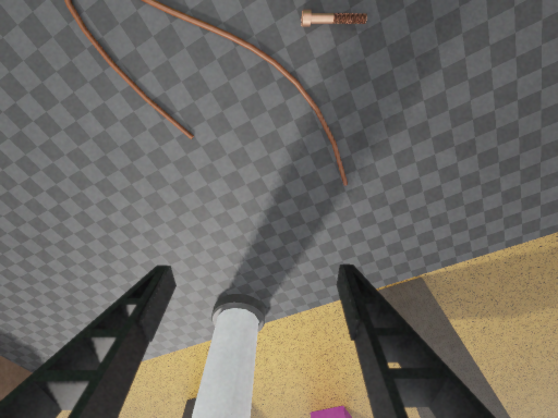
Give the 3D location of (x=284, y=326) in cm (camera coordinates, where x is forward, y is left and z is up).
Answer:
(160.5, -3.8, -74.0)

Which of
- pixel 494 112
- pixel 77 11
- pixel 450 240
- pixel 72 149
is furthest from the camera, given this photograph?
pixel 450 240

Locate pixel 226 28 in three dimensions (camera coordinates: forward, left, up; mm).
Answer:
(236, 49, 167)

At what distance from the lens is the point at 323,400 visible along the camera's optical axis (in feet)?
6.86

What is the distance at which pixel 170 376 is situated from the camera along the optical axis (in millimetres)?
1937

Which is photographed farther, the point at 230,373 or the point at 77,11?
the point at 230,373

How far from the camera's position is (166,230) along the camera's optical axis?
354mm

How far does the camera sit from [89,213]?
34.2 centimetres

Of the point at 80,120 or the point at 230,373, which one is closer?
the point at 80,120

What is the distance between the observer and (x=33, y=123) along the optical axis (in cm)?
28.3

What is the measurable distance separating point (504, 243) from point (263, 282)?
0.35 metres

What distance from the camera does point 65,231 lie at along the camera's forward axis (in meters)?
0.36

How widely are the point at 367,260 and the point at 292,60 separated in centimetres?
28.2

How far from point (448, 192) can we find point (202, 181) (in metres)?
0.31

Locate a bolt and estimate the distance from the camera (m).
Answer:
(331, 17), 0.222 m

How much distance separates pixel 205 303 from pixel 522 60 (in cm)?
50.5

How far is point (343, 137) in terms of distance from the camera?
285 mm

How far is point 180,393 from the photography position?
6.801 feet
